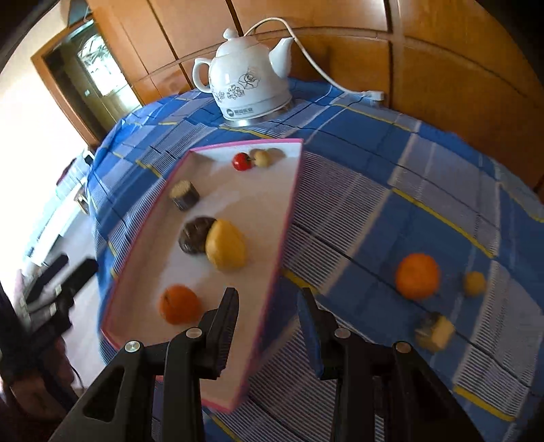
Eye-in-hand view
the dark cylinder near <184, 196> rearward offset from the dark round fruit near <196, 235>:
0.041 meters.
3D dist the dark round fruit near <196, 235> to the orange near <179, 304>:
0.074 meters.
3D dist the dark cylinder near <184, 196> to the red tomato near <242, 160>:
0.088 meters.
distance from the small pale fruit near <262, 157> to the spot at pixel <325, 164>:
0.082 meters.
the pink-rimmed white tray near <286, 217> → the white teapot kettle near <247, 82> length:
0.262 meters.
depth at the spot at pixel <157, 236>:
0.257 meters.
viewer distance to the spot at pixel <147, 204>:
0.278 meters.
